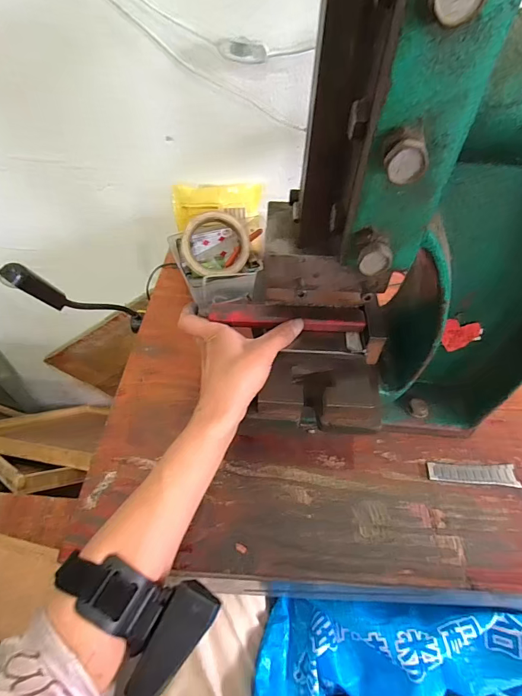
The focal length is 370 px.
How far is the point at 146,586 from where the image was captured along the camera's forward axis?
0.831ft

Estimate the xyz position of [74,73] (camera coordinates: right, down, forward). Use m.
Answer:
(-0.248, -0.365, 0.496)

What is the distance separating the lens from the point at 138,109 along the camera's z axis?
20.56 inches

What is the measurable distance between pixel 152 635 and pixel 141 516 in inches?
2.89

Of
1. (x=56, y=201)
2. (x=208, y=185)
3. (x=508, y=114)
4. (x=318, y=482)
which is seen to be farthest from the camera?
(x=56, y=201)

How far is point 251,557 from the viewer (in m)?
0.34

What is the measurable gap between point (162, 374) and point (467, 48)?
1.345ft

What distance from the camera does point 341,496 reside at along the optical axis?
375 millimetres

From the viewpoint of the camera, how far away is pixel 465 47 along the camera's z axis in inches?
5.71

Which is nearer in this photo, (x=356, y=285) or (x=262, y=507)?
(x=356, y=285)

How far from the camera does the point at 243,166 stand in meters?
0.57

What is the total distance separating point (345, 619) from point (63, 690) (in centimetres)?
29.3

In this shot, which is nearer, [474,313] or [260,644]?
[474,313]

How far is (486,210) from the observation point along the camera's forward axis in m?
0.28

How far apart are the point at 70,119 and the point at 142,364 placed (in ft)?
1.24

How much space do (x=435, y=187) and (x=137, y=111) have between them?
1.625 ft

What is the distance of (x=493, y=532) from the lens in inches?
14.03

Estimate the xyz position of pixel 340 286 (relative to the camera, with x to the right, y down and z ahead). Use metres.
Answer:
(0.066, -0.051, 0.307)

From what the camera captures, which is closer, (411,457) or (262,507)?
(262,507)

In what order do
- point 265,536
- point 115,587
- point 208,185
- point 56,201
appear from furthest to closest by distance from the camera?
1. point 56,201
2. point 208,185
3. point 265,536
4. point 115,587

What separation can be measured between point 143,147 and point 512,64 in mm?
503

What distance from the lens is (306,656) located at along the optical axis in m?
0.41

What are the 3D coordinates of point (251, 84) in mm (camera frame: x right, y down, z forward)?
(-12, -329, 465)
